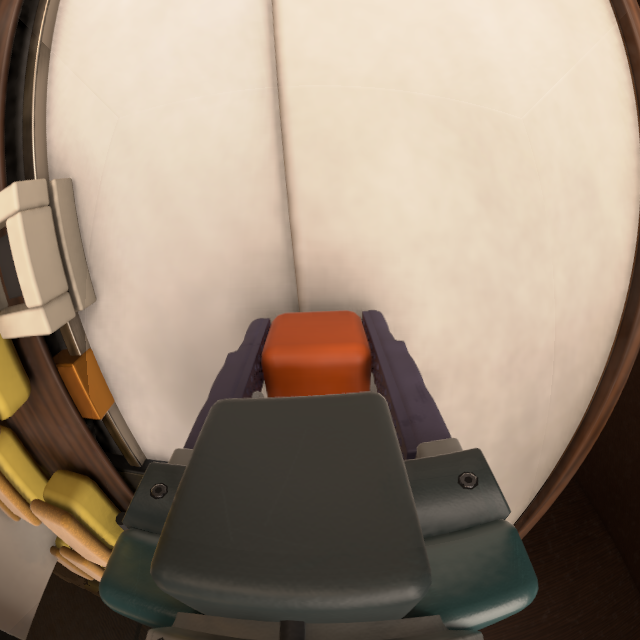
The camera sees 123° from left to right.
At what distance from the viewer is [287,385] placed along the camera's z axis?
129 millimetres

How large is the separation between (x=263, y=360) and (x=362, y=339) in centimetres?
4.5

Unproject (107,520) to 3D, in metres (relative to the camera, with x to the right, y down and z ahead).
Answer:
(-0.231, 0.218, 0.215)

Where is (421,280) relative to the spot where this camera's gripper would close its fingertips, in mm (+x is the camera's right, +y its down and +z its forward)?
(63, -28, 4)

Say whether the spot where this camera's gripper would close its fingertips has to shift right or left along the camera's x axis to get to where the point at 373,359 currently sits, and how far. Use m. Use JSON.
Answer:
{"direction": "right", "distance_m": 0.026}

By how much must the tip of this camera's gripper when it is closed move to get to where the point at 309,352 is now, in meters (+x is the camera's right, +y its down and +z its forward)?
(-0.003, 0.009, -0.043)

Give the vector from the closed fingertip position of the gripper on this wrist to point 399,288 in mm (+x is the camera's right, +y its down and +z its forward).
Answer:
(50, -23, 6)

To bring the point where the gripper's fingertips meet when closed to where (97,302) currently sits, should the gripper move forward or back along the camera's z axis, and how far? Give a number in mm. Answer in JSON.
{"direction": "forward", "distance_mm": 23}

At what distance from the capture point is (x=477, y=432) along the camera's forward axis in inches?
9.08

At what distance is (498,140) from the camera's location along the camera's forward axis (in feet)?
0.444

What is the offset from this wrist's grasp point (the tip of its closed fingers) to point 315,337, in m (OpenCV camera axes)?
(0.000, 0.004, -0.035)

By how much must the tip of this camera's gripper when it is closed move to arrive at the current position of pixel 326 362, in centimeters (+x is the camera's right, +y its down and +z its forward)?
(0.4, 1.4, -4.4)

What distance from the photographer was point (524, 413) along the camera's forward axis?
0.225m

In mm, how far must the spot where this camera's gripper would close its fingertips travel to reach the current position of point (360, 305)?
31

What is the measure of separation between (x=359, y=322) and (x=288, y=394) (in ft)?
0.169

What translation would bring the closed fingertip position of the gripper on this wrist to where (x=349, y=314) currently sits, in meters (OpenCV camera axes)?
(0.017, -0.007, -0.012)

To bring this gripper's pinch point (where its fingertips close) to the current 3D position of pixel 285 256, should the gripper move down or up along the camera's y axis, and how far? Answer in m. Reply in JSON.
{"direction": "up", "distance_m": 0.044}

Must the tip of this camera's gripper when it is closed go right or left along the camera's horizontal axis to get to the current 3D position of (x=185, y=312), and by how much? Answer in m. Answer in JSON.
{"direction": "left", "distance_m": 0.093}

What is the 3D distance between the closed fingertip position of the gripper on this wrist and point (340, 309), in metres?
0.021

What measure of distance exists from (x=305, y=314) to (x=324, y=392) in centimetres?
4.6
